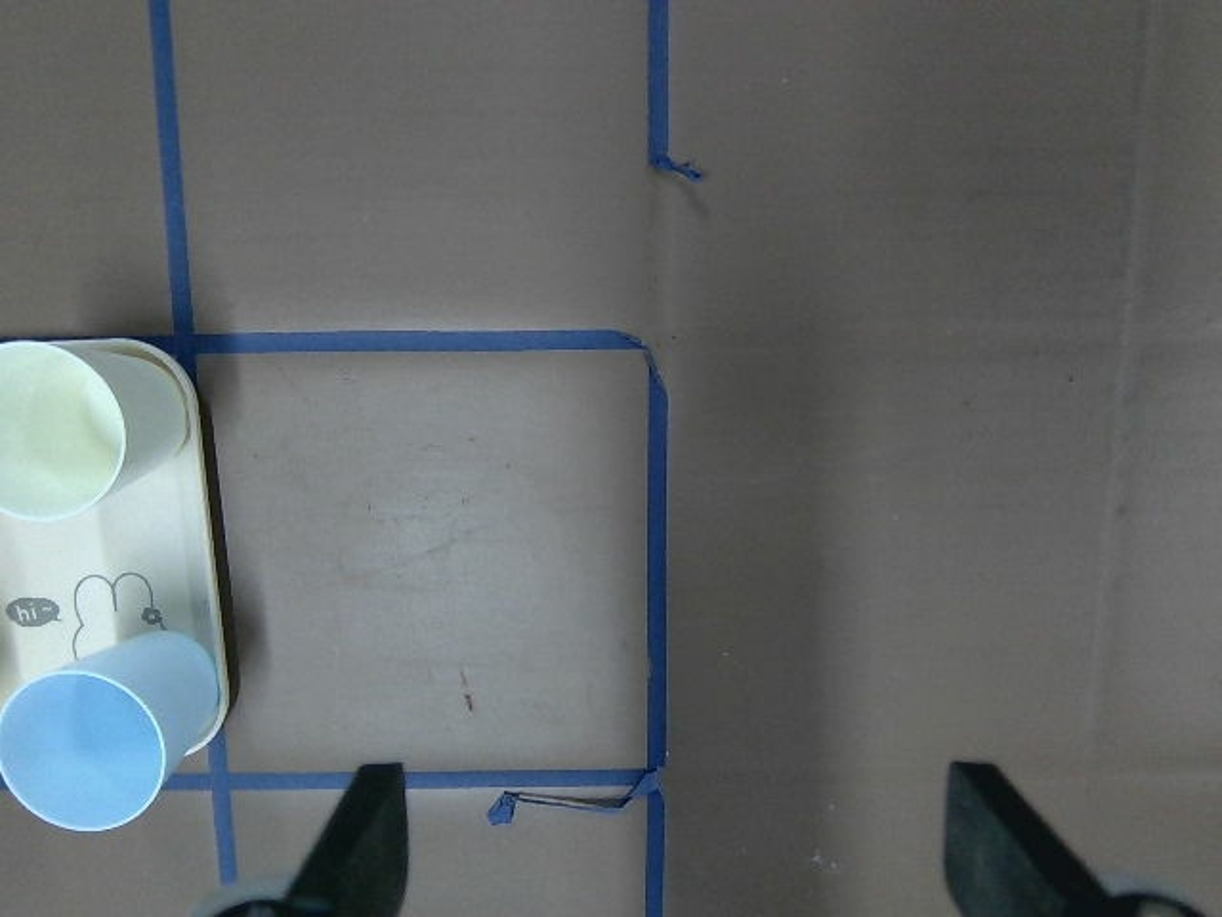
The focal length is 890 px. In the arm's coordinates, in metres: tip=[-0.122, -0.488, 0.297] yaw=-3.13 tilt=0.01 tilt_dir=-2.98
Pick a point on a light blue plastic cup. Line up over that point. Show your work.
Light blue plastic cup: at (96, 734)
Going straight down, the gripper lands at: (635, 507)
Error right in the image ≈ -0.276 m
Error up in the image ≈ -0.107 m
Image right, in the arm's axes = (cos(yaw), sin(yaw)) = (cos(-3.13), sin(-3.13)) = (-1.000, -0.012)
Image up, in the arm's axes = (-sin(yaw), cos(yaw)) = (0.012, -1.000)
Move = error right × image right + error up × image up = -0.276 × (-1.000, -0.012) + (-0.107) × (0.012, -1.000) = (0.275, 0.110) m
New position = tip + move = (-0.122, -0.488) + (0.275, 0.110) = (0.153, -0.378) m
Distance to move = √(0.275² + 0.110²) = 0.296 m
Lined up before moving (within 0.02 m)? 0.296 ≥ 0.02, so no
